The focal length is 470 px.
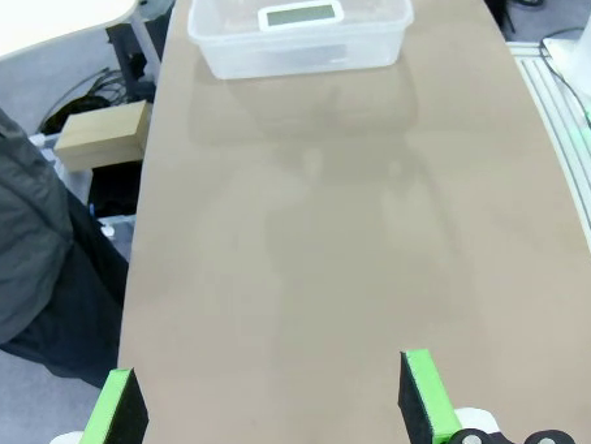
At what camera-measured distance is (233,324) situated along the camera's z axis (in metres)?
0.528

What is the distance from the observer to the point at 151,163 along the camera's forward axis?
65.5 cm

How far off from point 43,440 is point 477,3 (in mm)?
1728

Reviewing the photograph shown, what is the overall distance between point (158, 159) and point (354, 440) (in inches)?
18.02

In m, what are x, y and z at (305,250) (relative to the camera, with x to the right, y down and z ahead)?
(0.012, 0.034, 0.569)

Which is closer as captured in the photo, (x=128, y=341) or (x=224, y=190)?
(x=128, y=341)

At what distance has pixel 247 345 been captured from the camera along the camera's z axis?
516mm

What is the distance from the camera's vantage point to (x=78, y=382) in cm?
141.2

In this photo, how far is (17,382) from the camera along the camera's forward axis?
4.631ft

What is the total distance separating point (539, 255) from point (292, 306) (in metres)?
0.315

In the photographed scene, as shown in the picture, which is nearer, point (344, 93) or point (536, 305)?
point (536, 305)

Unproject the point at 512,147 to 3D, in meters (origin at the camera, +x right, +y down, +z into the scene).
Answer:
(0.309, -0.106, 0.622)

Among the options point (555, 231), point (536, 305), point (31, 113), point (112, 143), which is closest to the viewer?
point (536, 305)

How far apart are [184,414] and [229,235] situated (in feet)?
0.741

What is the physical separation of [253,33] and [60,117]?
1.672 meters

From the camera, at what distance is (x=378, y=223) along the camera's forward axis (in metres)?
0.579

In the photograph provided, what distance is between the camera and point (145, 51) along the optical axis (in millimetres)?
1263

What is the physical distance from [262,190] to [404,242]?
0.194 meters

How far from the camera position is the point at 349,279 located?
1.790 feet

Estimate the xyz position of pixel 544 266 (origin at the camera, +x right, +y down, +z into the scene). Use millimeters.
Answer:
(310, 52, 532)

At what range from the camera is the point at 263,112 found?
26.94 inches

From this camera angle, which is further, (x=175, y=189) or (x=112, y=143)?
(x=112, y=143)

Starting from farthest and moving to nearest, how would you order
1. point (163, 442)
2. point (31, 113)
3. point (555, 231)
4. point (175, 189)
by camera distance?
point (31, 113) → point (175, 189) → point (555, 231) → point (163, 442)
